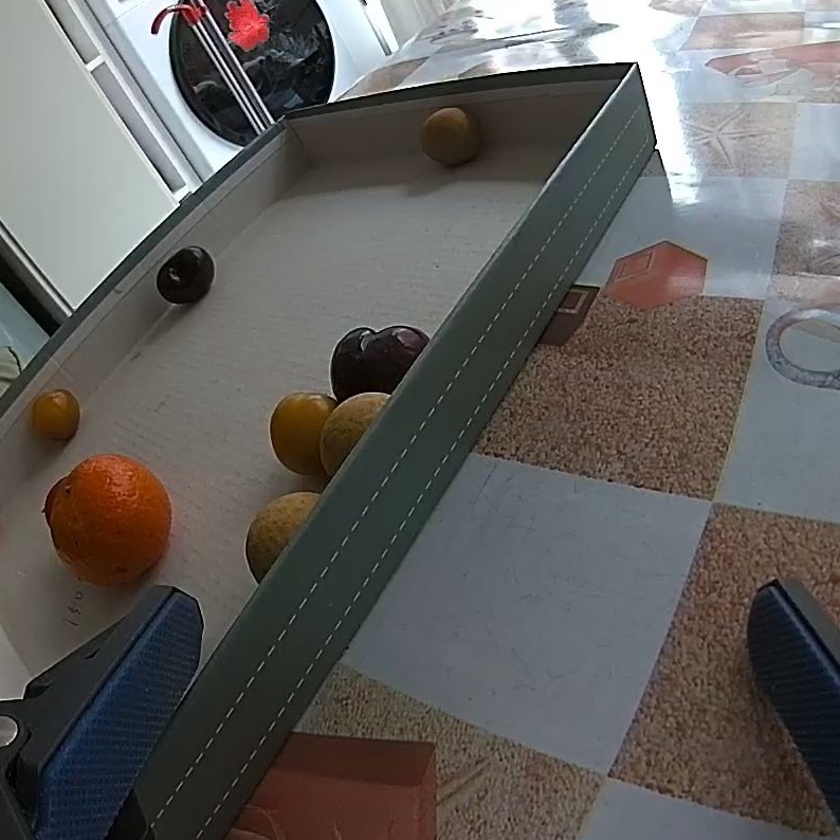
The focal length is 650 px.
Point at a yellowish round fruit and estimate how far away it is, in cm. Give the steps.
Position in the image: (342, 425)
Edges: (321, 459), (370, 392)
Size in pixels = √((370 − 321)² + (459 − 392)²) = 83 px
Physical size ≈ 2.0 cm
Depth = focal length × physical size / size in pixels = 650 × 2.0 / 83 = 15.7 cm
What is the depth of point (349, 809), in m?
0.11
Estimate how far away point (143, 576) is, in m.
0.17
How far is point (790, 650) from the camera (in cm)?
8.9
